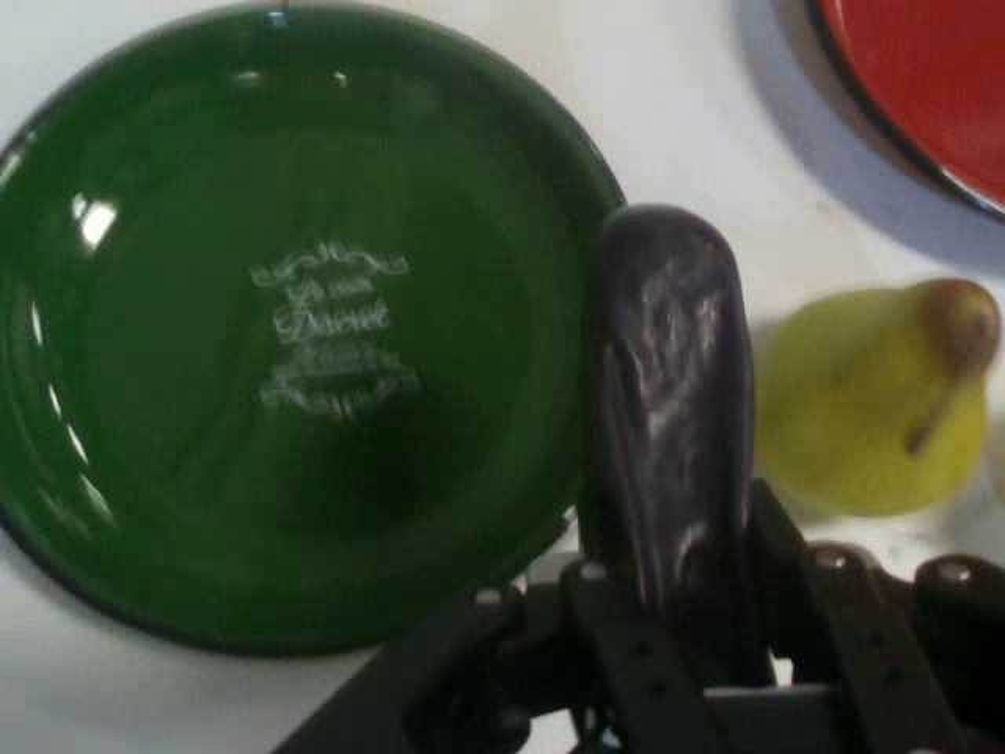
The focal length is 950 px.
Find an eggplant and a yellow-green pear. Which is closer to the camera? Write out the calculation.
Eggplant: pixel (668, 409), depth ≈ 16.6 cm
Yellow-green pear: pixel (864, 401), depth ≈ 27.6 cm
Compare the depths: 16.6 < 27.6
Closer: eggplant
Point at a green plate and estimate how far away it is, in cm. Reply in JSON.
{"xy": [206, 473], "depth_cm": 31.3}
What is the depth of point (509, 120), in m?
0.331
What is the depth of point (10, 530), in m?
0.292
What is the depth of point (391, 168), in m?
0.342
